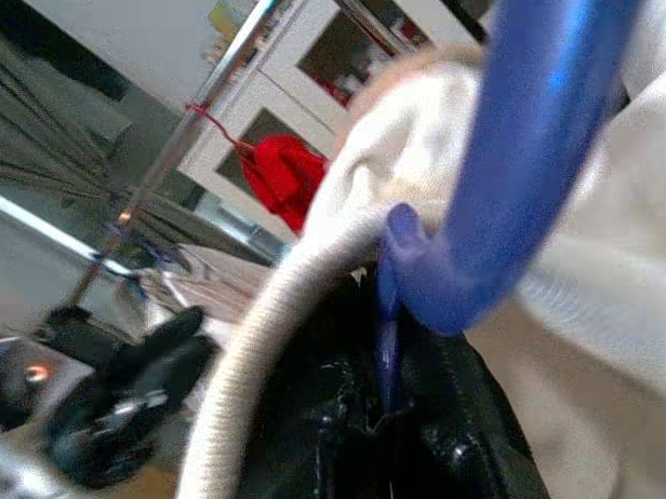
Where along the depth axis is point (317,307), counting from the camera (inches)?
2.8 inches
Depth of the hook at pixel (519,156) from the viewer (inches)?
2.1 inches
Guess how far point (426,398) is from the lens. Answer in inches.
2.4 inches
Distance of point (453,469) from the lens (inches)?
2.2 inches
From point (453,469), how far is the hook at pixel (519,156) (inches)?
1.6 inches
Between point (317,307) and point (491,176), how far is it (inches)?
1.3 inches
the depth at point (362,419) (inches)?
2.3 inches
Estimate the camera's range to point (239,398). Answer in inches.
2.5 inches
